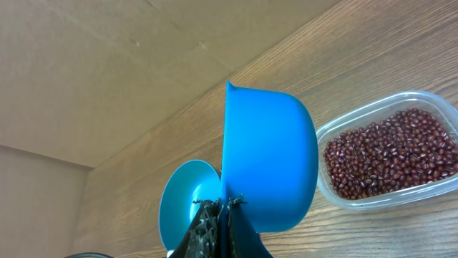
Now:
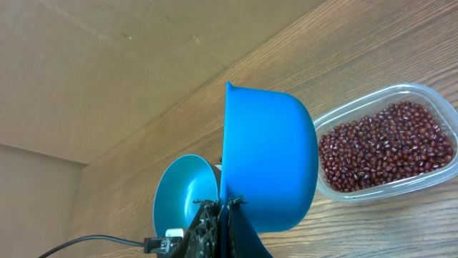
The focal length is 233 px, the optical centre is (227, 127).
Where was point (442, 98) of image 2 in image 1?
[450, 106]
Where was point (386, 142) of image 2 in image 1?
[394, 150]
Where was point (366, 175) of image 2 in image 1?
[373, 183]
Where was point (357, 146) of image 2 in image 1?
[364, 153]
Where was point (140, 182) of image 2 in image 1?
[145, 186]
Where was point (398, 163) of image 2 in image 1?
[406, 171]
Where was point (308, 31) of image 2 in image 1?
[314, 37]
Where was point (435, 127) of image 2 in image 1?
[443, 135]
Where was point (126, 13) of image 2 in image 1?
[134, 20]
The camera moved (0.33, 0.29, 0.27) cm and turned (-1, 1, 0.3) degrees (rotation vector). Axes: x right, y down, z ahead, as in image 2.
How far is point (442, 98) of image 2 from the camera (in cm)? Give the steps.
Match in image 1: (450, 106)
Lens distortion: small
Without the rotation = (450, 106) rotated by (1, -1, -0.3) degrees = (443, 101)
Shift in y = 101 - 98 = 3 px, too small to triangulate
Depth by eye: about 24.0 cm
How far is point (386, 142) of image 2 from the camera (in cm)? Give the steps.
Match in image 1: (394, 150)
Lens distortion: small
Without the rotation = (394, 150) rotated by (1, -1, -0.3) degrees = (388, 145)
Shift in y = 145 - 142 = 3 px, too small to triangulate
Depth by eye: about 28.0 cm
